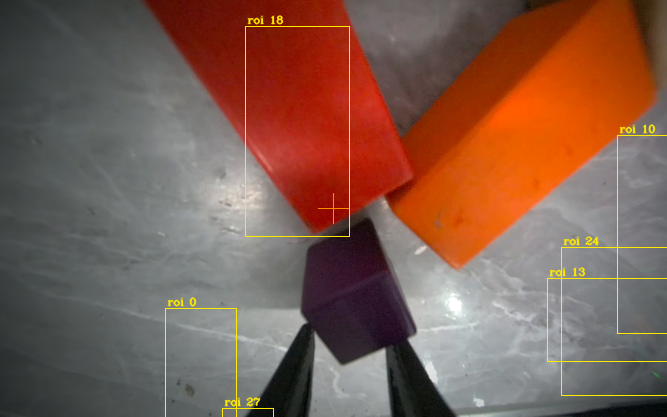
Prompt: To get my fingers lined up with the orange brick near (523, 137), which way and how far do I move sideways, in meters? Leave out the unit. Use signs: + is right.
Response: +0.044

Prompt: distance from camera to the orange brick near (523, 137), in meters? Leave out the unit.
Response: 0.057

